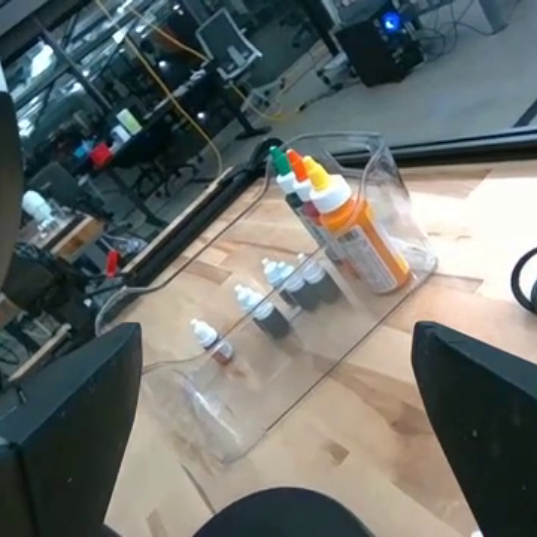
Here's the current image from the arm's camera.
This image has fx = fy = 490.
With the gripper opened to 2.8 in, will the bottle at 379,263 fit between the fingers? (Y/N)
Y.
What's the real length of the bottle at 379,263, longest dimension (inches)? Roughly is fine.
4
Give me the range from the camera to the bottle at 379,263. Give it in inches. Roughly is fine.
14
